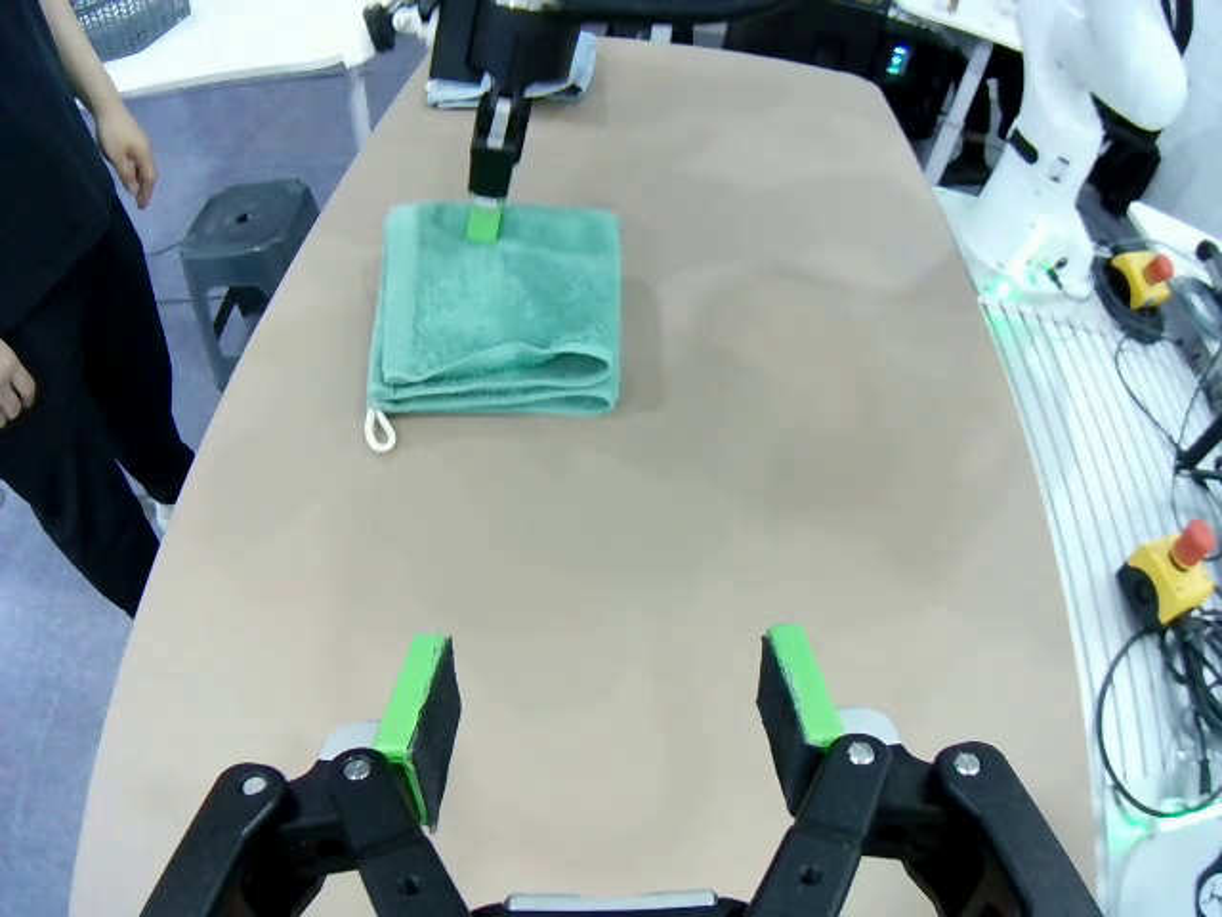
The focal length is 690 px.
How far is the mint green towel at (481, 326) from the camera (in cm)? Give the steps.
Actual size ≈ 16.7 cm
Edges: (375, 326), (619, 326)
Apparent size = 619 - 375 = 244 px
Distance from the camera = focal length · actual size / apparent size = 690 · 16.7 / 244 = 47.2 cm
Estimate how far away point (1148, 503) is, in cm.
62.2
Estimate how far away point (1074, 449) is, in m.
0.652
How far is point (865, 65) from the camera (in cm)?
160.8
